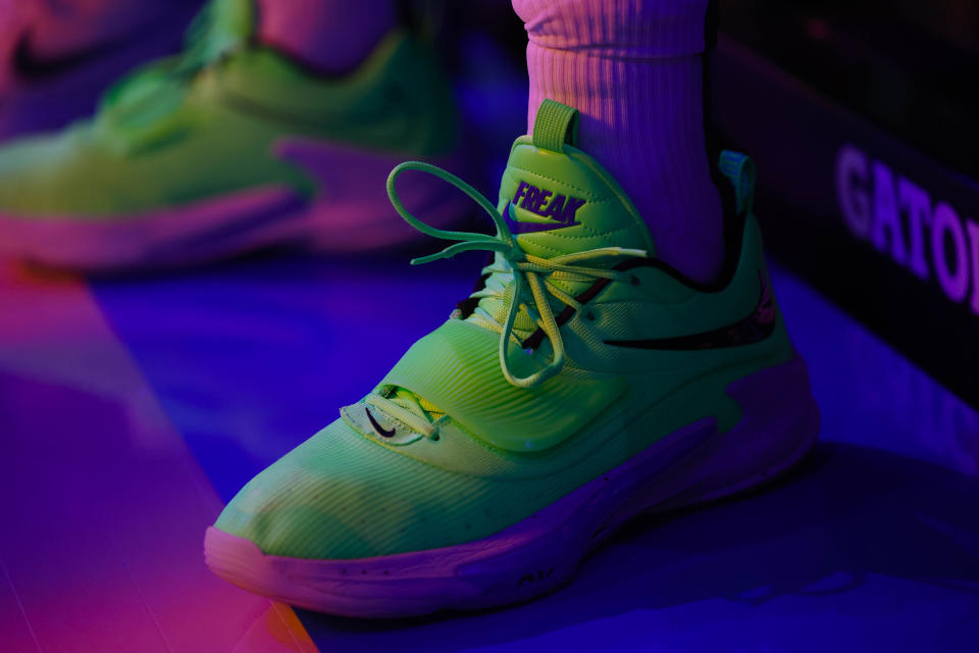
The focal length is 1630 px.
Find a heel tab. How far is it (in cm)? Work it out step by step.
Location: (739, 179)
Opposite edges: (731, 150), (750, 212)
Size in pixels = sqrt((750 - 731)^2 + (212 - 150)^2) = 65 px
Real size ≈ 3.3 cm
Depth = focal length * real size / size in pixels = 1630 * 3.3 / 65 = 82.8 cm
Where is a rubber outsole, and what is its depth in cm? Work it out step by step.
Location: (556, 523)
Opposite edges: (250, 590), (816, 427)
Size in pixels = sqrt((816 - 250)^2 + (590 - 427)^2) = 589 px
Real size ≈ 27.1 cm
Depth = focal length * real size / size in pixels = 1630 * 27.1 / 589 = 75.0 cm
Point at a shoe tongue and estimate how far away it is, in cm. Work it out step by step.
Location: (565, 193)
Opposite edges: (520, 138), (649, 254)
Size in pixels = sqrt((649 - 520)^2 + (254 - 138)^2) = 173 px
Real size ≈ 8.2 cm
Depth = focal length * real size / size in pixels = 1630 * 8.2 / 173 = 77.3 cm
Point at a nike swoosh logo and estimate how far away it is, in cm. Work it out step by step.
Location: (717, 336)
Opposite edges: (607, 344), (774, 317)
Size in pixels = sqrt((774 - 607)^2 + (344 - 317)^2) = 169 px
Real size ≈ 8.4 cm
Depth = focal length * real size / size in pixels = 1630 * 8.4 / 169 = 81.0 cm
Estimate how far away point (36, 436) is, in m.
0.916
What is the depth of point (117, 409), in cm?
95.2
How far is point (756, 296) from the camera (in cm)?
81.2
